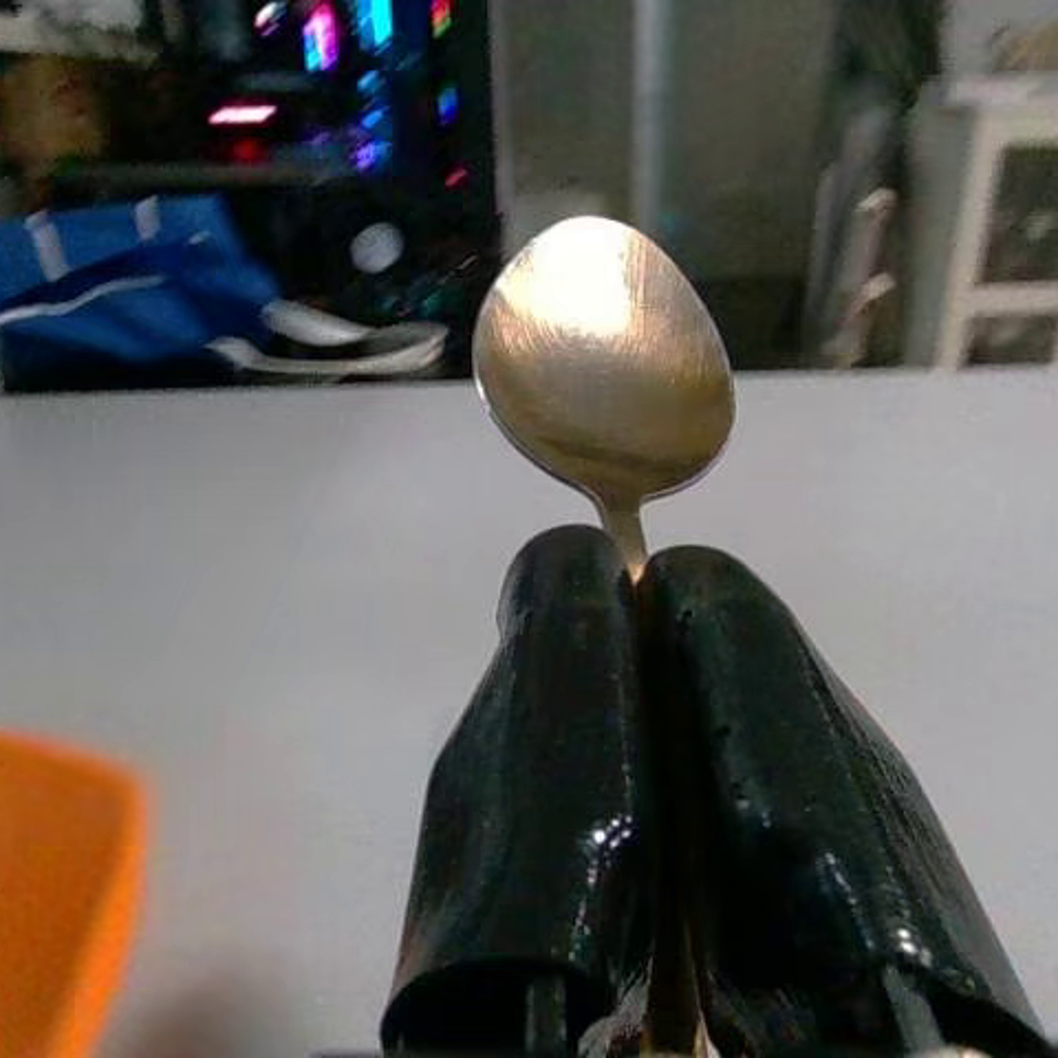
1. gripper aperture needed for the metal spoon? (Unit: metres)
About 0.041m
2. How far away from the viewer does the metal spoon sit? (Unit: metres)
About 0.125m
